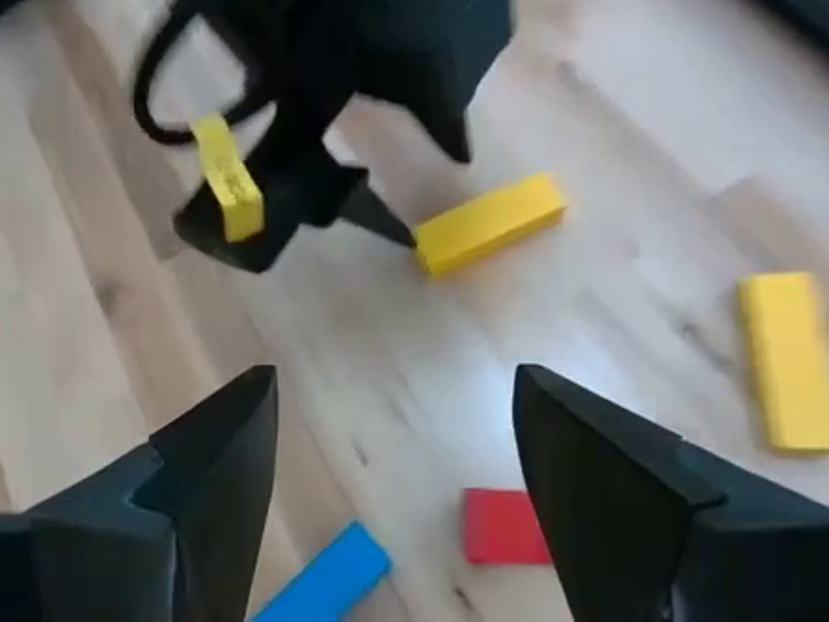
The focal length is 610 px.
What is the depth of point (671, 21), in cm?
34.1
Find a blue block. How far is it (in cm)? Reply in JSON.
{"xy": [319, 576], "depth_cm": 26.6}
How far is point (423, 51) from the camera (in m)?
0.186
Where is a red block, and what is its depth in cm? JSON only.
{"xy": [505, 524], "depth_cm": 25.5}
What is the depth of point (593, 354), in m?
0.287
